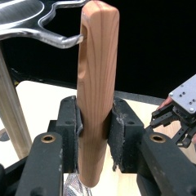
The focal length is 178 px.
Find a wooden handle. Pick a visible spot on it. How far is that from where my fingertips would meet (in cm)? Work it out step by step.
Where the fingertips would meet: at (92, 110), depth ≈ 11.4 cm
Wooden handle: at (96, 91), depth ≈ 8.6 cm
Forward = object depth − fingertip depth = 8.6 − 11.4 = -2.8 cm
Right of the fingertips ≈ 0.0 cm
Down from the fingertips ≈ -1.1 cm
Distance = √(forward² + right² + down²) = √((-2.8)² + 0.0² + (-1.1)²) = 3.0 cm
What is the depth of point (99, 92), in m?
0.086
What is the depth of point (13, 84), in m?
0.131
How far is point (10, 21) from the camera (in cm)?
8.4
